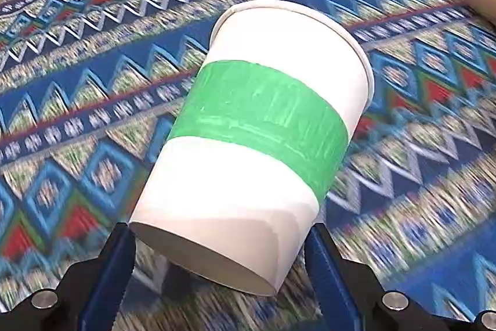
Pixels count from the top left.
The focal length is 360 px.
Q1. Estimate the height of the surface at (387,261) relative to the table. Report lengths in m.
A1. about 0.000 m

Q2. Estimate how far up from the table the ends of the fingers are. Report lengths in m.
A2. about 0.018 m

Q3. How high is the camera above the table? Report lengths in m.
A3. about 0.141 m

